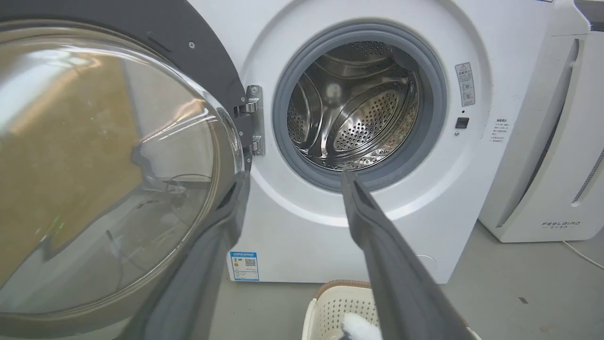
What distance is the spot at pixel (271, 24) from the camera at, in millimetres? Its depth is about 379 mm.
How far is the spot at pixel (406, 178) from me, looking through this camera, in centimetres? About 50.6 cm.
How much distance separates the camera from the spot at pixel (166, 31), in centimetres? Its depth is about 25.7 cm.
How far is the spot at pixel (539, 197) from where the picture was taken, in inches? That's 27.0 in.
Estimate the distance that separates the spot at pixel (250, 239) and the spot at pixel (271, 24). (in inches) Close to 18.3 in.
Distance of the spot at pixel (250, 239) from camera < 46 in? Yes.
